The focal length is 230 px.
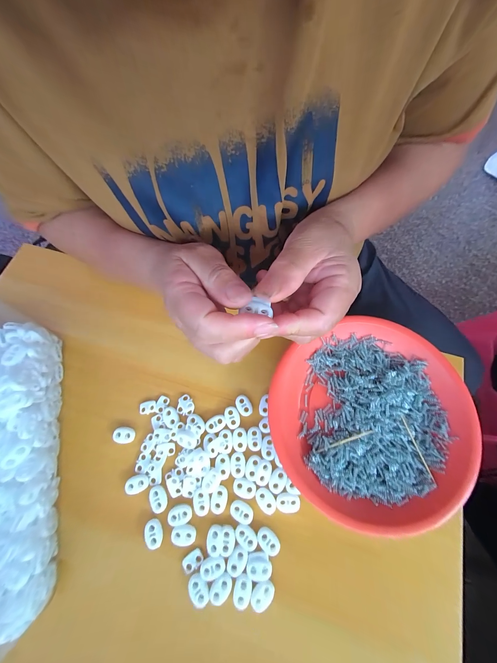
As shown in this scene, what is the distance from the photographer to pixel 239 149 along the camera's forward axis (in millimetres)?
174

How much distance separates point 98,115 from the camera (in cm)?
15.0

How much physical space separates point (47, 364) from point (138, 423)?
0.111 meters

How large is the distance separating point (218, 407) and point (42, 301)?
0.282m

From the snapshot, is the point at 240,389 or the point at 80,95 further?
the point at 240,389

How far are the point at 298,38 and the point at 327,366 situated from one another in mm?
246

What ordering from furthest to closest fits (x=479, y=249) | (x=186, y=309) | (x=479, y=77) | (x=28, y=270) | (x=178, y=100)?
1. (x=479, y=249)
2. (x=28, y=270)
3. (x=479, y=77)
4. (x=178, y=100)
5. (x=186, y=309)

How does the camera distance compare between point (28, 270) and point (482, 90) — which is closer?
point (482, 90)

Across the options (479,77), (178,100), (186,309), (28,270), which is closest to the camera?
(186,309)

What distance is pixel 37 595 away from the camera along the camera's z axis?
18.6cm

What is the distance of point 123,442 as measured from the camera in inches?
9.43

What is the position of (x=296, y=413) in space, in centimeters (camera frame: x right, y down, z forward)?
(5.1, 8.6, 24.4)

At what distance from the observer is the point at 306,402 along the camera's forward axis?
0.251 m

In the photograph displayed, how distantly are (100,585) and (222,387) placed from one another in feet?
0.734

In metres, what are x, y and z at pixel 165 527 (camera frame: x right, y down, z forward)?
(-0.079, 0.184, 0.218)

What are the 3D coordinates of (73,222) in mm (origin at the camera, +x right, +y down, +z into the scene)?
(-180, -112, 238)

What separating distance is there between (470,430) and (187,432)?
10.65 inches

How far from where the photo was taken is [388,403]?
0.237 m

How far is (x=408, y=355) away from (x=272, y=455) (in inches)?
7.11

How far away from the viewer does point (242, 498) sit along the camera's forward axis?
0.222 meters

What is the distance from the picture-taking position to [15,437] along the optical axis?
0.661ft

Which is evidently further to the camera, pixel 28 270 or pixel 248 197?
pixel 28 270

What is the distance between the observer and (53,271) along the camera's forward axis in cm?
32.6
